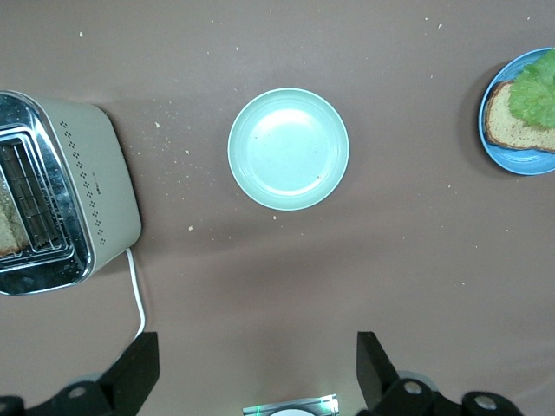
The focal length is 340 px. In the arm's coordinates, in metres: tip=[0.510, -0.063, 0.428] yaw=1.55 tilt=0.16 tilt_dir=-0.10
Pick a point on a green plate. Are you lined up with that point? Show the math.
Green plate: pixel (288, 148)
Where the gripper would land: (277, 185)
Gap right in the picture: about 0.021 m
Gap up in the picture: about 0.062 m
Picture right, in the arm's axes = (cos(yaw), sin(yaw)) = (cos(1.55), sin(1.55)) = (0.021, 1.000)
Picture up, in the arm's axes = (-sin(yaw), cos(yaw)) = (-1.000, 0.021)
Move = gap right * picture right + gap up * picture up = 0.021 * (0.021, 1.000) + 0.062 * (-1.000, 0.021) = (-0.062, 0.022) m
Goal = tip + move = (0.510, -0.063) + (-0.062, 0.022) = (0.448, -0.041) m
Distance to move = sqrt((-0.062)^2 + 0.022^2) = 0.066 m
Lined up (within 0.02 m)? 0.066 >= 0.02, so no
